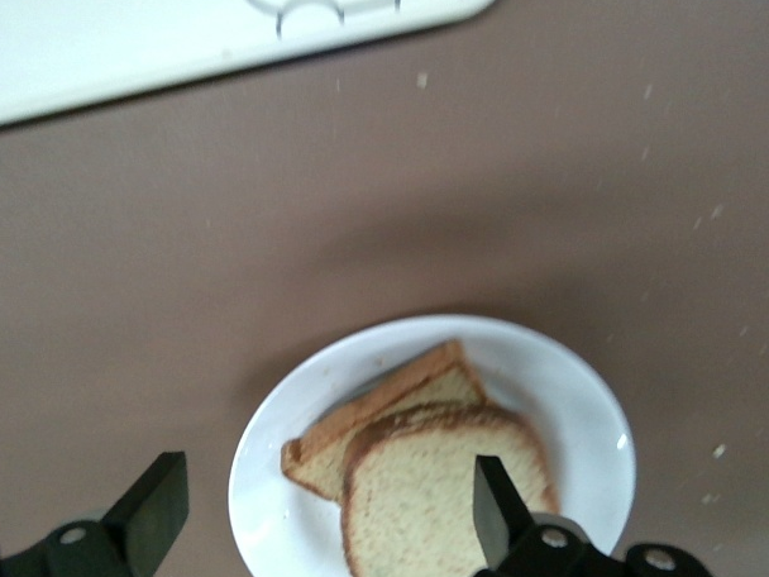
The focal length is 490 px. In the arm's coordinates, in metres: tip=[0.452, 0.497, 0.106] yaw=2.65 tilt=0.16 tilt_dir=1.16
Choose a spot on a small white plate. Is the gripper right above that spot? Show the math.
Small white plate: pixel (283, 527)
Where the gripper would land: (341, 364)
Gap right in the picture: about -0.036 m
Gap up in the picture: about -0.101 m
Picture right, in the arm's axes = (cos(yaw), sin(yaw)) = (cos(2.65), sin(2.65)) = (-0.882, 0.472)
Picture up, in the arm's axes = (-sin(yaw), cos(yaw)) = (-0.472, -0.882)
Move = gap right * picture right + gap up * picture up = -0.036 * (-0.882, 0.472) + (-0.101) * (-0.472, -0.882) = (0.079, 0.072) m
Goal = tip + move = (0.452, 0.497) + (0.079, 0.072) = (0.531, 0.569) m
Distance to move = sqrt(0.079^2 + 0.072^2) = 0.107 m
Lined up (within 0.02 m)? 0.107 >= 0.02, so no
